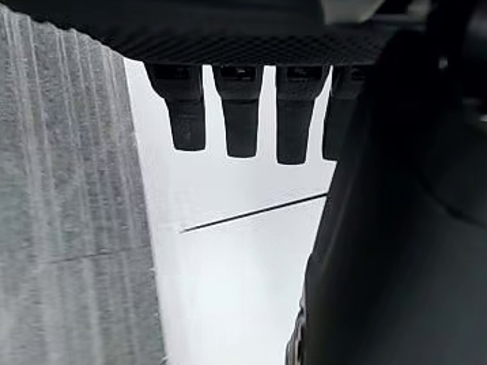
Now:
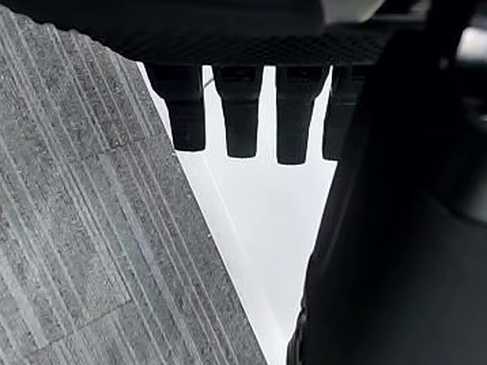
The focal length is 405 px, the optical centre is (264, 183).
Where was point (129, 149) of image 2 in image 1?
[113, 257]
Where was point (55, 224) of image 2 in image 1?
[17, 323]
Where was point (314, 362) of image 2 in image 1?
on the gripper
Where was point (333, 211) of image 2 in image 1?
on the gripper
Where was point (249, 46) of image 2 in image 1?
on the gripper
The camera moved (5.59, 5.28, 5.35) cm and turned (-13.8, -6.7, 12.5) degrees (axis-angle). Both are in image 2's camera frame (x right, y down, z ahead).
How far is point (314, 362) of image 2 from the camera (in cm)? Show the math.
Same point in image 1: it moves with the camera, so can't triangulate
Depth ~ 7.6 cm
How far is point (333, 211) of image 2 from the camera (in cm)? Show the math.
Same point in image 1: it moves with the camera, so can't triangulate
Depth ~ 6.7 cm
